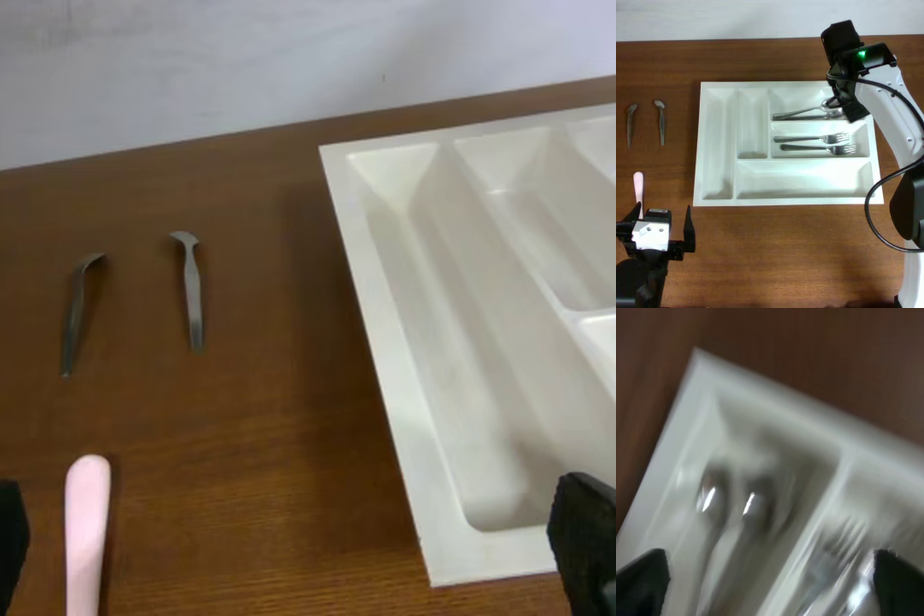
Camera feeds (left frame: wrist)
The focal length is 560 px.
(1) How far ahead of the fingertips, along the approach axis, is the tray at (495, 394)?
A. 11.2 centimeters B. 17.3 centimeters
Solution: B
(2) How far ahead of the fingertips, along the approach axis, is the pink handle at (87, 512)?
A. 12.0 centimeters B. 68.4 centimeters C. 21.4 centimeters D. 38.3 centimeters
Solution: A
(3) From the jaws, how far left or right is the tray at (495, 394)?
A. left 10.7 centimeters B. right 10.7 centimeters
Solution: B
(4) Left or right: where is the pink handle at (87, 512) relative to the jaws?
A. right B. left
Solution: B
